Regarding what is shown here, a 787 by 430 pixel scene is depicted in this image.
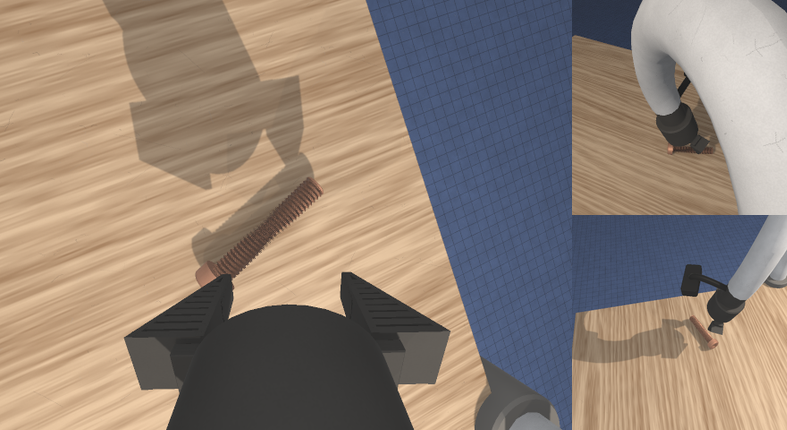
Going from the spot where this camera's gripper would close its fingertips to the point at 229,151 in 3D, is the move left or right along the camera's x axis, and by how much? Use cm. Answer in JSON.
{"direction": "left", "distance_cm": 4.7}

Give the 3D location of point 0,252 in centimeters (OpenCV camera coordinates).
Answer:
(-21.0, 2.7, 19.0)

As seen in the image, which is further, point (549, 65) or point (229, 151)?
point (549, 65)

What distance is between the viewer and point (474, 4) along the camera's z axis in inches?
43.81

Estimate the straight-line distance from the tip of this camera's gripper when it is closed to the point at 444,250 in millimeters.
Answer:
191

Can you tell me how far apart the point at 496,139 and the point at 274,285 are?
1.415 m

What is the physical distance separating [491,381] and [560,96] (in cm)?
161.0

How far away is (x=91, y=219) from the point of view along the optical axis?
0.655 ft

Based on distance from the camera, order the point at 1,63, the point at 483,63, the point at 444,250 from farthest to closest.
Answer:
the point at 483,63 → the point at 444,250 → the point at 1,63

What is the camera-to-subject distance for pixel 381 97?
0.237m

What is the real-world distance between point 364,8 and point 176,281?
0.944ft

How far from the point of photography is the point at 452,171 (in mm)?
1144

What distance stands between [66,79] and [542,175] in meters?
1.745

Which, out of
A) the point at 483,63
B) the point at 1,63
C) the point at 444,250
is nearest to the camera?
the point at 1,63

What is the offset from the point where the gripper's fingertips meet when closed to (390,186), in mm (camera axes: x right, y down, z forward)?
(98, -70, 89)

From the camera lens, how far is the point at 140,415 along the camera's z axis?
0.215 meters

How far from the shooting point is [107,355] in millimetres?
208

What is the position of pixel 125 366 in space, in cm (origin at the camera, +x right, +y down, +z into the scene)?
(-13.1, 12.4, 21.1)

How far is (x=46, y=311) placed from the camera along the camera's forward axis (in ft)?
0.649

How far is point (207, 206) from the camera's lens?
215mm

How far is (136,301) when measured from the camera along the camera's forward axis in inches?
8.24

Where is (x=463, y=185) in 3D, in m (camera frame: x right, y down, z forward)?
(0.797, -0.134, 1.158)

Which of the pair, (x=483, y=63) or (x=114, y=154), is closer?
(x=114, y=154)

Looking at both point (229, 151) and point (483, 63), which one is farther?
point (483, 63)

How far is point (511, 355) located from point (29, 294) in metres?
1.798

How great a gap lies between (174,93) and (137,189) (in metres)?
0.080
